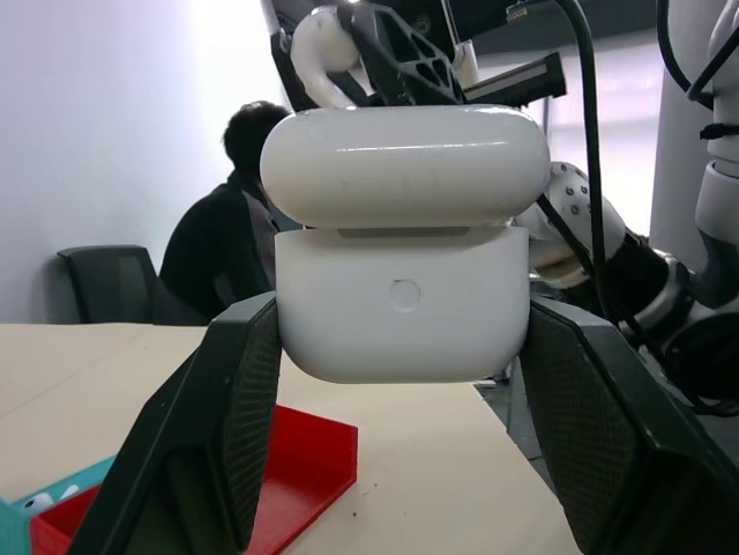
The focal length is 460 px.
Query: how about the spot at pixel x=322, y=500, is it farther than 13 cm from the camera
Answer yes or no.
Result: yes
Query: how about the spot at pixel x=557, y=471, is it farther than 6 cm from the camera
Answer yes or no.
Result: yes
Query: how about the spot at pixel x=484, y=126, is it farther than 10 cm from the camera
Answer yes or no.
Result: no
